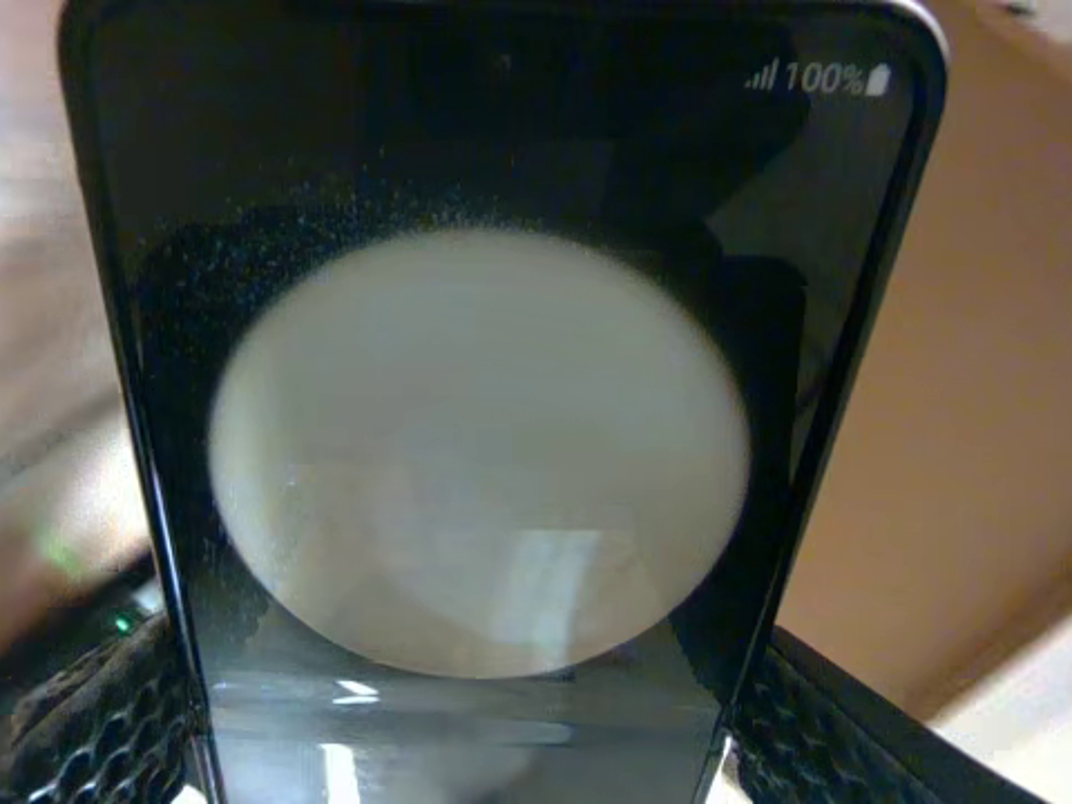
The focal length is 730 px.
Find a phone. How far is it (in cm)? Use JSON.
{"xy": [499, 231], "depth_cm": 6.7}
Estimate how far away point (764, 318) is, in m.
0.070
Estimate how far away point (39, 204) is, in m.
0.218
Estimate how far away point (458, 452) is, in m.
0.077
